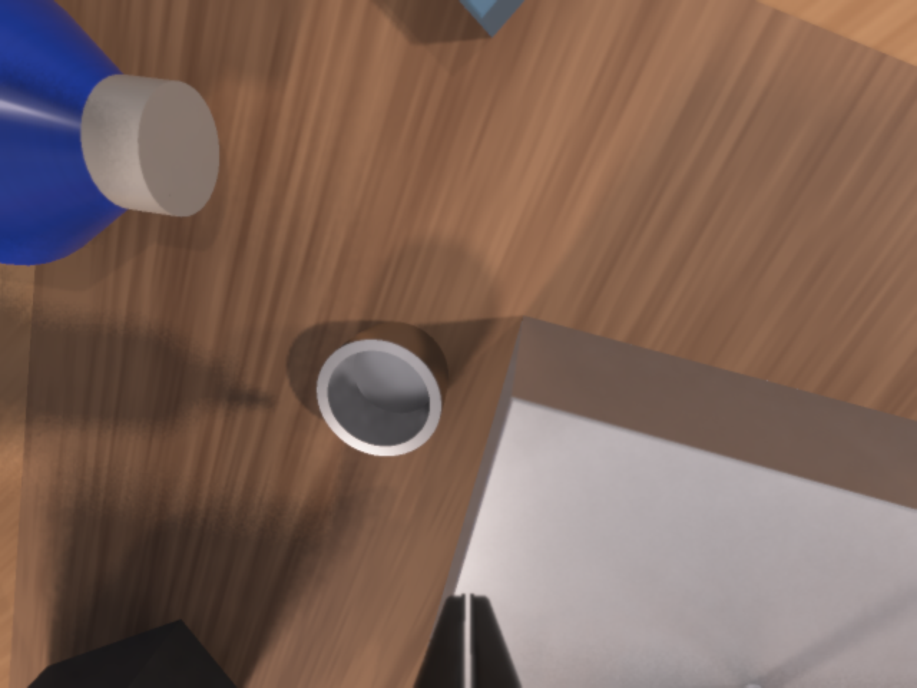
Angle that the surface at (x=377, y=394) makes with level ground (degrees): 1
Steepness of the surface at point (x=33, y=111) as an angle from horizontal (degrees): 40
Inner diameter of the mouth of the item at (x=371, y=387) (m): 0.030
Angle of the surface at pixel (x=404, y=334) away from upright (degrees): 4
